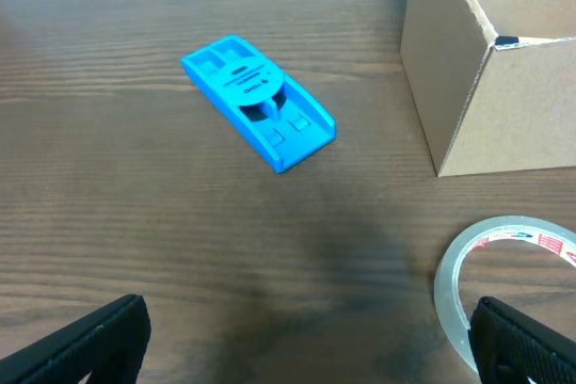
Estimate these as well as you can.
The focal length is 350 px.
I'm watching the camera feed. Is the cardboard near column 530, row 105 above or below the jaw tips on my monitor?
above
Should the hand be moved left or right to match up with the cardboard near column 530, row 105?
right
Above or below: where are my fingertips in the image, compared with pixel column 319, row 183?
below
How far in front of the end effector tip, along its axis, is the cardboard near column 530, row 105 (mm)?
107 mm
